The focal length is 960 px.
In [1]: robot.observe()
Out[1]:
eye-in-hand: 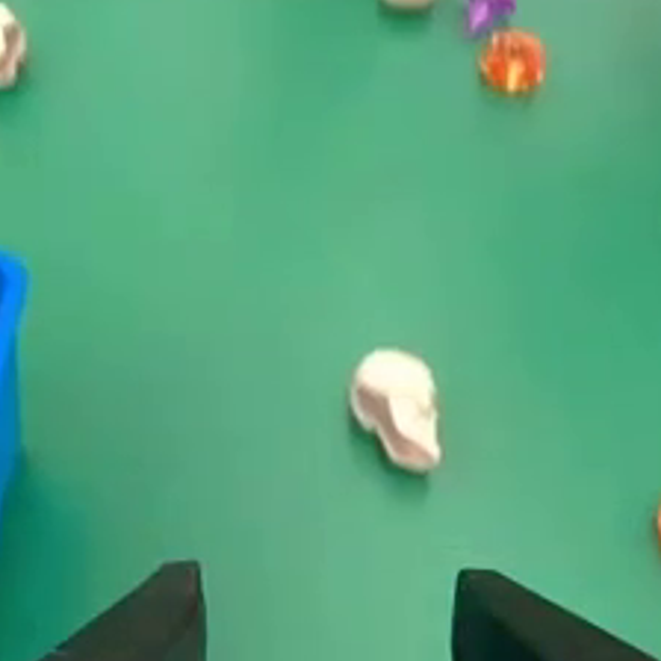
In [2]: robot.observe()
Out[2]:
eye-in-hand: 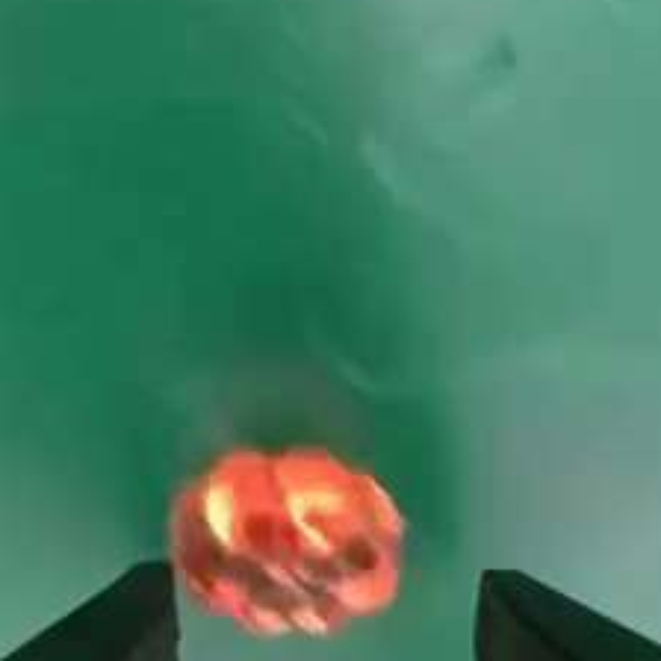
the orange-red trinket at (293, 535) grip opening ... 2.6 centimetres
